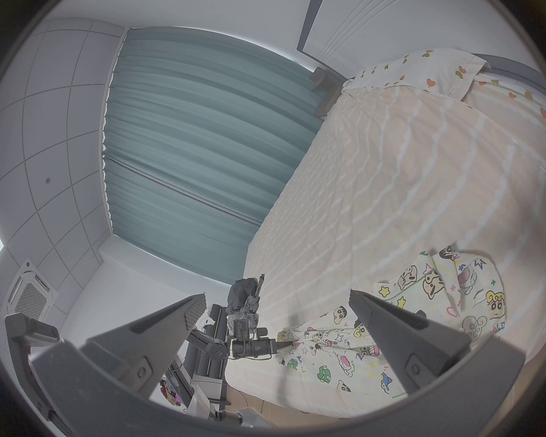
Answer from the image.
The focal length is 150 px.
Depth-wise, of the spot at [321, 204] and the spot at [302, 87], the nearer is the spot at [321, 204].
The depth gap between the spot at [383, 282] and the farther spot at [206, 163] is 128.0 centimeters.
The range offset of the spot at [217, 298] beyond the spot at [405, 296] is 223.4 centimeters.
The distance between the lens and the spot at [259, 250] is 136.1 centimeters.
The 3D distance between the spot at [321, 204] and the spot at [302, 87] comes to 128.5 centimeters.
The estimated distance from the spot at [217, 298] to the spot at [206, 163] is 220.1 centimeters.
